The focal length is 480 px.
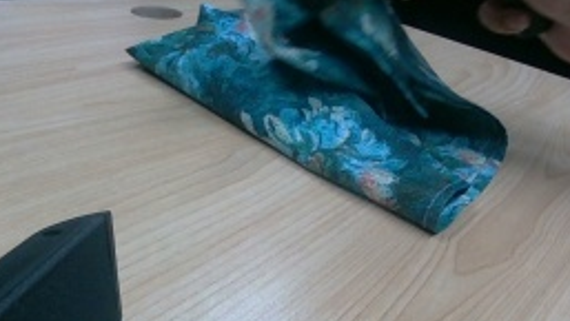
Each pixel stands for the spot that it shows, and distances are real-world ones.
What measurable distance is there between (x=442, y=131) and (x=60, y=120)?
22.4cm

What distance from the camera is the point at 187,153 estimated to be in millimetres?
259

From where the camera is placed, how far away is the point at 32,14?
17.26 inches

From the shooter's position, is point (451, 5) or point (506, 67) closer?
point (506, 67)

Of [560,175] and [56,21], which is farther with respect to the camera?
[56,21]

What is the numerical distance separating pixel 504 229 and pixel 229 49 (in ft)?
0.643

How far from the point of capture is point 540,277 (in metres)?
0.201

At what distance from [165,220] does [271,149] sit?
0.085 meters

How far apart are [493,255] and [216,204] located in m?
0.128

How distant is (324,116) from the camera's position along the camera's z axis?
27.3 cm

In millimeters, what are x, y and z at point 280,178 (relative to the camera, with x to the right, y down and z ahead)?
(-2, 9, 248)

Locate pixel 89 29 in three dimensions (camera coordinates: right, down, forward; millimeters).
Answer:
(-165, -111, 422)

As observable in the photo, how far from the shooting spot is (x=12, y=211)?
20.1cm

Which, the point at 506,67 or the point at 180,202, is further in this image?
the point at 506,67

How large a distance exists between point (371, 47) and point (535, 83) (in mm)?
248

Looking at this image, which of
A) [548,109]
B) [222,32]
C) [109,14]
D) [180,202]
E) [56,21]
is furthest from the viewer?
[109,14]

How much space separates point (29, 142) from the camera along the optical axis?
9.84 inches

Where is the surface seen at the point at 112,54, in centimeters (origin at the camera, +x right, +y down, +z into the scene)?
(-13.1, -8.0, 37.6)

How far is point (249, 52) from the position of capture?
31.5 cm

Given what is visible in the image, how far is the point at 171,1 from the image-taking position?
544mm

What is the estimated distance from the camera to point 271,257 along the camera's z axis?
7.65 inches

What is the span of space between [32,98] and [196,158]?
11.7cm

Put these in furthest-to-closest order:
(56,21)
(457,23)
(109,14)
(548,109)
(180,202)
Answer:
(457,23)
(109,14)
(56,21)
(548,109)
(180,202)
